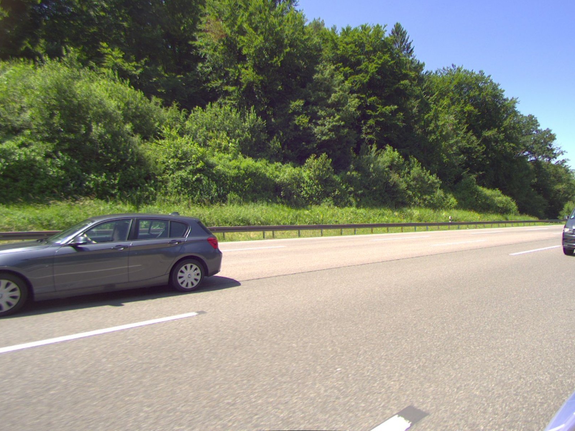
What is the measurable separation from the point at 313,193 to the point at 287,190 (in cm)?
341

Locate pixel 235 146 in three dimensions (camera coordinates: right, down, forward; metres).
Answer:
(-4.06, -5.24, 28.41)

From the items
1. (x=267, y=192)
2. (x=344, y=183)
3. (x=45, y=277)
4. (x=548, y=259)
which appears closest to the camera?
(x=45, y=277)

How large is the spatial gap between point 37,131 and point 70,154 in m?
2.03

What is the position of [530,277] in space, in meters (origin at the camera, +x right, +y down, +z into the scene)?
(5.60, 1.37, 8.01)

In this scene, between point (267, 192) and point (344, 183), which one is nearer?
point (267, 192)

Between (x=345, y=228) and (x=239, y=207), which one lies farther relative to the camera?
(x=345, y=228)

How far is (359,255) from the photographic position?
1215cm

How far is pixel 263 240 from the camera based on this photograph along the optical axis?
1985cm

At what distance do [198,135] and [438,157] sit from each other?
39788 mm

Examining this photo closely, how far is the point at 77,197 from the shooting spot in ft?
65.0

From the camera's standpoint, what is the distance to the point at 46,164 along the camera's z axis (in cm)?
1927

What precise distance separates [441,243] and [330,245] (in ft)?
18.4

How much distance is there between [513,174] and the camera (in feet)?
228

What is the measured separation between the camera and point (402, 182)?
131ft

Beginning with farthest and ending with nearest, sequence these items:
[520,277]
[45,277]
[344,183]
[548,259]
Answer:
[344,183], [548,259], [520,277], [45,277]

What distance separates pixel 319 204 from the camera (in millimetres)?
31207

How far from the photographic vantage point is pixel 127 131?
24653 millimetres

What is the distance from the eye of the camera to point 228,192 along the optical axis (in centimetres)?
2621

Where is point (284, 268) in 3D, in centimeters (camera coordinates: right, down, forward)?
(-5, 133, 930)

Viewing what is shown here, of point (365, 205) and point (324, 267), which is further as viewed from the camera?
point (365, 205)

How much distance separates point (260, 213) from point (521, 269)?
1824 cm

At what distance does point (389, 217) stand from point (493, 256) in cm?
2268
